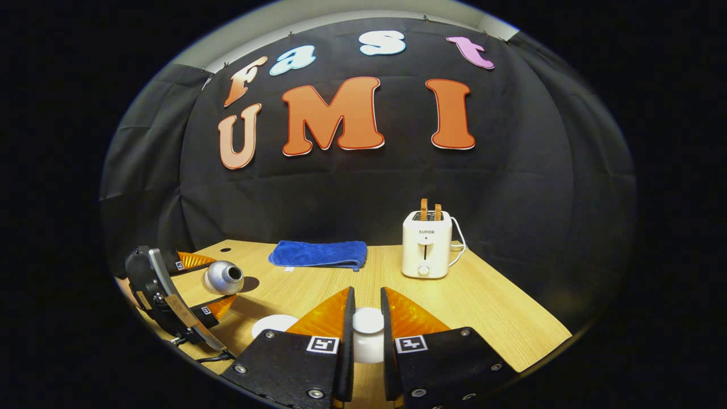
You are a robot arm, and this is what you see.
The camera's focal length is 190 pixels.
Question: Who's farther from the camera here, the wooden table at (488, 309) or the spot at (237, 262)?
Answer: spot at (237, 262)

Question: the depth at the spot at (471, 173) in meters?
Answer: 0.517

Question: what is distance of the black cloth wall at (364, 188) to the camera
Report lengths in meters.
Answer: 0.591

Question: i need the depth for the toaster at (426, 243)
Report lengths in meters.
Answer: 0.381

Question: Please tell me the depth of the spot at (282, 96) as seen from the camera. Report lengths in meters.
Answer: 0.507

Question: what depth is the spot at (396, 150) at
Report lengths in meters.
Answer: 0.538

Question: how far away is the spot at (376, 271) from the camera in this shot
Report lengths in meters.
Answer: 0.486

